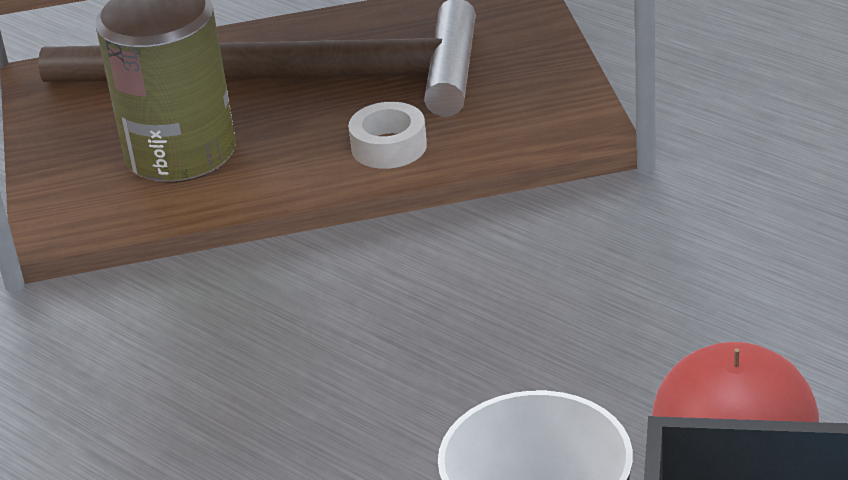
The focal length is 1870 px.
- The hammer near [323, 59] and point [642, 332]: distance (m)? Answer in a sentence.
- The actual distance between the hammer near [323, 59] and point [642, 332] is close to 0.33 m.
- Between point [642, 332] and the hammer near [323, 59], what's closest to the camera? Answer in a sentence.
- From the camera's viewpoint, the closer of point [642, 332] and the hammer near [323, 59] is point [642, 332].
- please estimate depth for point [826, 409]
Report lengths in m. Answer in a sentence.
- The range from the camera to point [826, 409] is 1.01 m.
- How far does the camera sit from the can near [167, 87] (m)? Answer in a sentence.
- From the viewpoint of this photo, the can near [167, 87] is 1.16 m away.
- which is deeper point [685, 58] or point [847, 332]
Answer in a sentence.
- In this photo, of point [685, 58] and point [847, 332], the more distant one is point [685, 58].
- what is distance of point [510, 128] to the camera
Report lengths in m. Answer in a sentence.
- The range from the camera to point [510, 128] is 1.23 m.
- Tell me the distance from the viewpoint to point [696, 99]. Report lengths in m. Answer in a sentence.
- In camera coordinates, point [696, 99] has a depth of 1.26 m.
